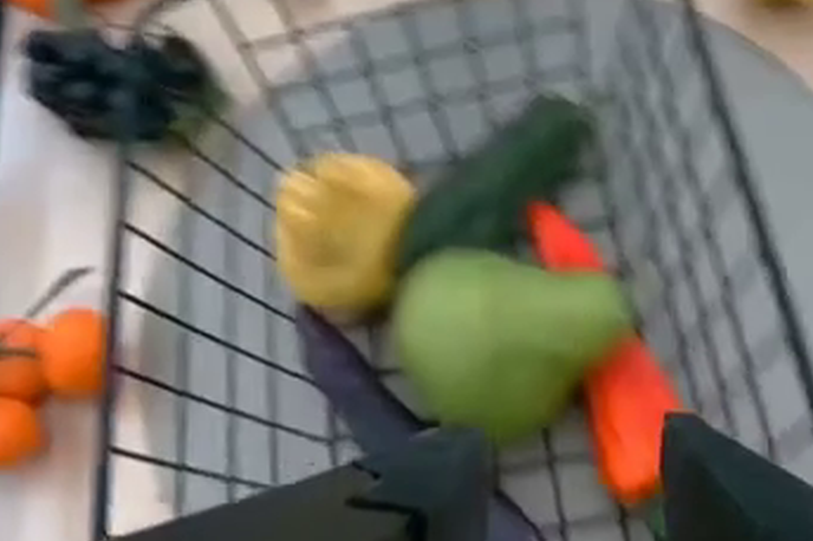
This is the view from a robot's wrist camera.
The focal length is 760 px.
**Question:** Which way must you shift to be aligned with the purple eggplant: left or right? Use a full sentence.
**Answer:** To line up with the purple eggplant, the gripper must shift left.

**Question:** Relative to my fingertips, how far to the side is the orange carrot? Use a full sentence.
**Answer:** Lining my fingers up with the orange carrot takes a sideways move of 5 cm right.

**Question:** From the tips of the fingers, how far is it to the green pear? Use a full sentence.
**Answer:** From the fingertips, the distance to the green pear comes to 18 cm.

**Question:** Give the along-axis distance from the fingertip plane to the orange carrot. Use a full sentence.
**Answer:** Looking down the gripper's axis, the fingertips are behind the orange carrot by 18 cm.

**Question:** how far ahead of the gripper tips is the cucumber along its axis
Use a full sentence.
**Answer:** To be level with the cucumber, the gripper must still advance 26 cm.

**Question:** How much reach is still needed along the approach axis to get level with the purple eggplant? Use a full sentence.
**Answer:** Projected onto the approach axis, the distance from the fingertips to the purple eggplant comes to 20 cm.

